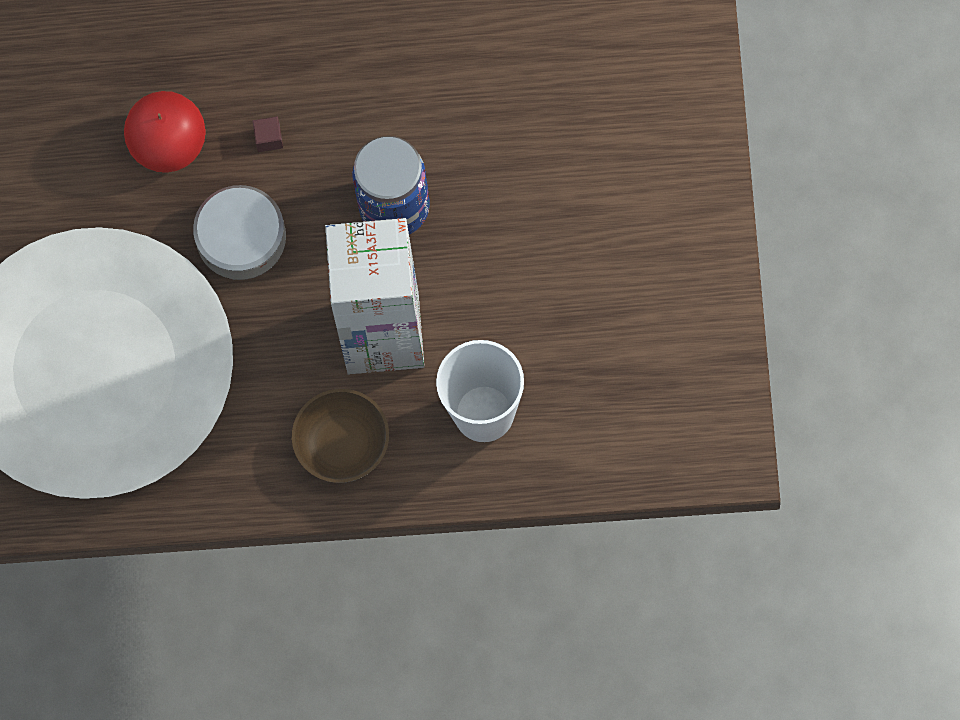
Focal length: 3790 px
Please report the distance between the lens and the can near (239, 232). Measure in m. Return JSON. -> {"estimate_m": 3.55}
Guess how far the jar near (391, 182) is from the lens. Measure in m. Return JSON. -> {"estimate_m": 3.48}
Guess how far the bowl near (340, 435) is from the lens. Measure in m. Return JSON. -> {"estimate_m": 3.52}
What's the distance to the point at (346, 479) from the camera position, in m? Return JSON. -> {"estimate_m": 3.48}
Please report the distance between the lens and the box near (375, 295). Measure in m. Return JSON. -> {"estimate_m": 3.34}
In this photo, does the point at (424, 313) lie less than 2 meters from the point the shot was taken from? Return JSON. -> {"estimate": false}
